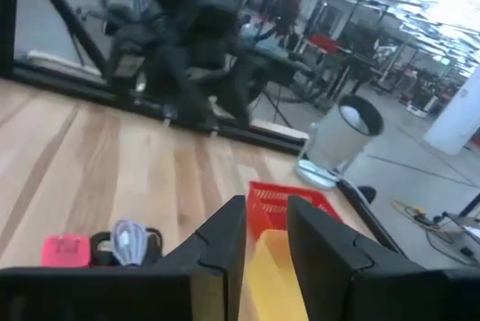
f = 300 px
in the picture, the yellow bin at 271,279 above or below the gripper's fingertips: Below.
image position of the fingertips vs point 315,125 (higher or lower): Lower.
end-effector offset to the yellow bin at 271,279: Right 24 mm; down 188 mm; forward 166 mm.
